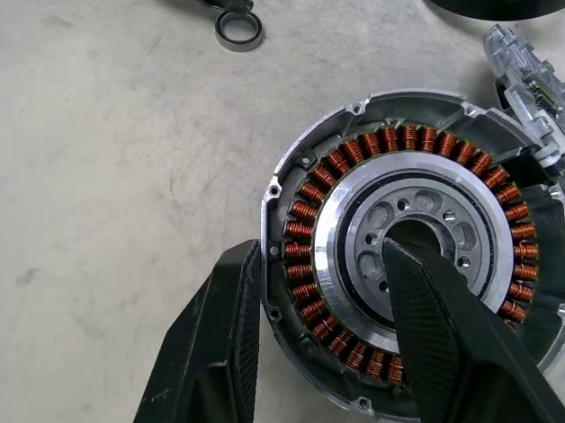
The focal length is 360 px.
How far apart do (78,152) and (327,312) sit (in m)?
0.098

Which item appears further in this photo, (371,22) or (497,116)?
(371,22)

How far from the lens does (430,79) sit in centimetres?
14.7

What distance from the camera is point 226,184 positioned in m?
0.123

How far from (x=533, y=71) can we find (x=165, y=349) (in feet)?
0.453

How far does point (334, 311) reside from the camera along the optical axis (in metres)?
0.090

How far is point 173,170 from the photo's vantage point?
0.402 ft

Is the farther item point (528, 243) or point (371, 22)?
point (371, 22)

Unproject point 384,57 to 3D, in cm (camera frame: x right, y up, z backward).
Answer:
(4.2, 6.4, -14.8)

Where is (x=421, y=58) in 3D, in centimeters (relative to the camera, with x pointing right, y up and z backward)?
(5.9, 6.4, -14.9)

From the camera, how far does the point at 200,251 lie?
0.378 feet

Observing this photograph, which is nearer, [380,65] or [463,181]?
[463,181]

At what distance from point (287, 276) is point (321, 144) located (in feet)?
0.129

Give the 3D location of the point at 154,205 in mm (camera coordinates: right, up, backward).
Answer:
(-43, 2, -118)

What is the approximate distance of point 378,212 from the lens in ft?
0.314

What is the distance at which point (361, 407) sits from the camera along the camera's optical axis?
0.084 m

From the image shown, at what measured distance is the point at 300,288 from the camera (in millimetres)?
92

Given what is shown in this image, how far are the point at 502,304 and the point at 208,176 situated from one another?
0.313 feet

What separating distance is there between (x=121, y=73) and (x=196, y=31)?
0.034 meters

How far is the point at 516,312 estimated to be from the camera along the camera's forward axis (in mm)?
90
